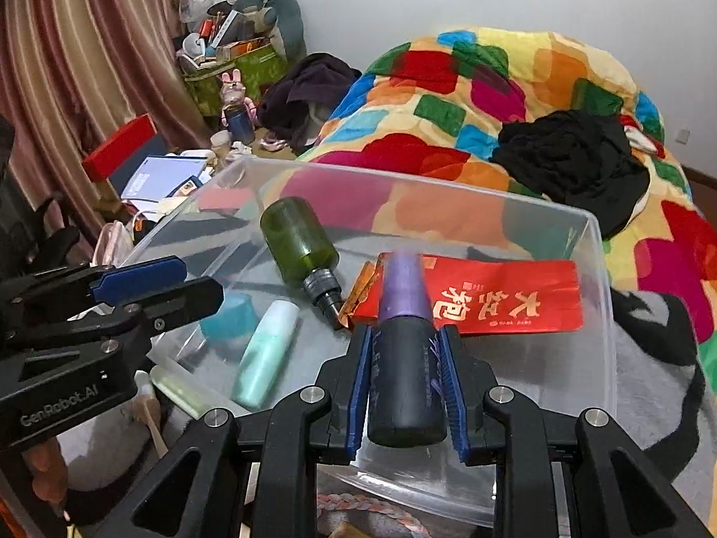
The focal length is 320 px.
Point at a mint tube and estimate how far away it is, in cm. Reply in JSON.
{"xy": [267, 353], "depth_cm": 16.9}
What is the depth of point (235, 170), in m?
0.215
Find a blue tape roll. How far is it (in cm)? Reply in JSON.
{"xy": [228, 319], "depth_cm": 18.0}
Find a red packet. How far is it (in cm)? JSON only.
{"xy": [510, 299], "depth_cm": 15.5}
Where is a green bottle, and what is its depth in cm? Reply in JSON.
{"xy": [298, 239], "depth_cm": 19.7}
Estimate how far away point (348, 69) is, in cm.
91.3
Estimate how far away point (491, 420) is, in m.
0.070
